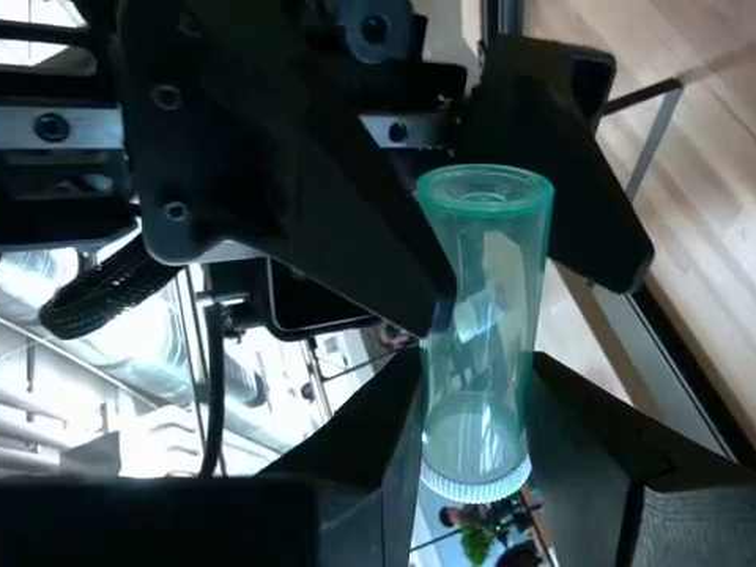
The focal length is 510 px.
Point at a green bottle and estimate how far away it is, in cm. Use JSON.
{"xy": [476, 347], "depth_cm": 9.1}
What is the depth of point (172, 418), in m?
3.009
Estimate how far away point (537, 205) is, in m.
0.089
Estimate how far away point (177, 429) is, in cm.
300.7
